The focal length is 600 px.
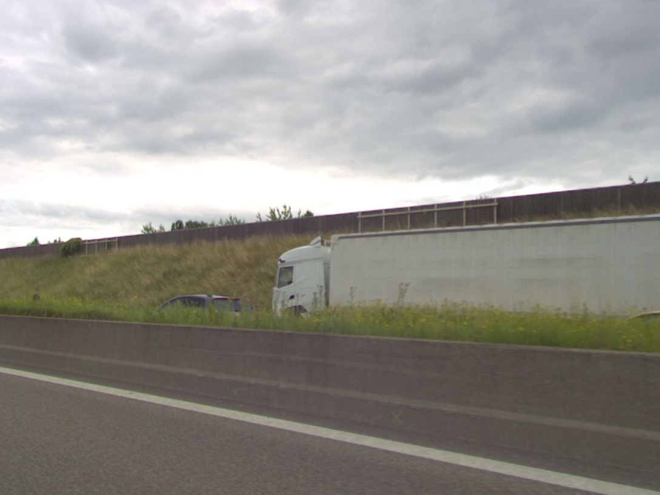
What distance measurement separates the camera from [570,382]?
5.41 meters

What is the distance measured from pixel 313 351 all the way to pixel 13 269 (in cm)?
8045

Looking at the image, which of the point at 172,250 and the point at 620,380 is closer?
the point at 620,380

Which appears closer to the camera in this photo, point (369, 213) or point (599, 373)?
point (599, 373)

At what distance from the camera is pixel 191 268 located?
50170mm

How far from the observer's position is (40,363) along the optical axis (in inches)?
424

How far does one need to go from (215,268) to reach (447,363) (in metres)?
43.8

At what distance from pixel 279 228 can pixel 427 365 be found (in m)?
44.6

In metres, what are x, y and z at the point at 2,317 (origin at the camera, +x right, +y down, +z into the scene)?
(-6.90, 1.42, 12.11)

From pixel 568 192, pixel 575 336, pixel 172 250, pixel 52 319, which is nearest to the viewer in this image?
pixel 575 336

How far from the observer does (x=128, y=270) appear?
5647cm

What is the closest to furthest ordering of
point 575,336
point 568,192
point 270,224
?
point 575,336 → point 568,192 → point 270,224

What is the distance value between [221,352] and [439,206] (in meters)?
35.2

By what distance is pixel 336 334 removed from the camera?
22.9ft

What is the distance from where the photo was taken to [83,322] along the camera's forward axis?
10209 mm

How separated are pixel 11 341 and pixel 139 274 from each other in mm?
44621

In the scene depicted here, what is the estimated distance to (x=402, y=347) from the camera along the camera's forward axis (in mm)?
6440

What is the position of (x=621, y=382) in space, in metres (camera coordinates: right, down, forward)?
(2.40, 1.10, 5.20)

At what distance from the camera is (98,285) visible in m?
56.0

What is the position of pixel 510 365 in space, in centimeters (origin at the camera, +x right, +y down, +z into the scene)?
(167, 107, 574)

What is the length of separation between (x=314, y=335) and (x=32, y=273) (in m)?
73.0

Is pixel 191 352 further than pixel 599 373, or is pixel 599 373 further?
pixel 191 352

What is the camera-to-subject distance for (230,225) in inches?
2527
